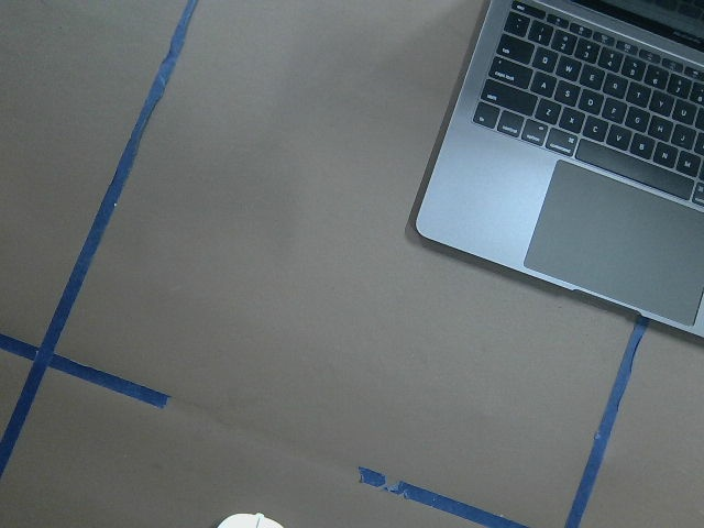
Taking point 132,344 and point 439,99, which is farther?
point 439,99

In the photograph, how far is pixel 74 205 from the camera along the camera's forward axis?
366 millimetres

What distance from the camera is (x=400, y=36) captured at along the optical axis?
0.39m

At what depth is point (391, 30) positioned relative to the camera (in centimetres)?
38.7

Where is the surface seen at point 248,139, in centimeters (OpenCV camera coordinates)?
(-7.7, -9.4, 37.6)

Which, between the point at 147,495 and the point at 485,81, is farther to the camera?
the point at 485,81

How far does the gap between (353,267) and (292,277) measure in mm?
45

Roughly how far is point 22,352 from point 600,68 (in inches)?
18.65

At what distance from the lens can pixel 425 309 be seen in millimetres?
375

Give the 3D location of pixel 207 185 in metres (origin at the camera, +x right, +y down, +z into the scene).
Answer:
(-0.105, -0.059, 0.372)

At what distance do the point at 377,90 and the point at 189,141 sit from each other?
14.4 cm

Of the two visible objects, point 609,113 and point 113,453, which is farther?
point 609,113

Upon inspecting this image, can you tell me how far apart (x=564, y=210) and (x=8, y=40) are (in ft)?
1.41

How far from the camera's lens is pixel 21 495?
35.1cm

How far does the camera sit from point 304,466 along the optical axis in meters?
0.36

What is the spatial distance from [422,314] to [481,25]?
225mm

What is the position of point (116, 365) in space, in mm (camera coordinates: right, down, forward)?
(-166, 70, 360)

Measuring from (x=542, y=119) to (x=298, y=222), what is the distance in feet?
0.66

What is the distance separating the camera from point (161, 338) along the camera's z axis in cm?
36.3

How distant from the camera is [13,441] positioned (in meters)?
0.35

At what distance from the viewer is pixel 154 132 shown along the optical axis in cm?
37.2
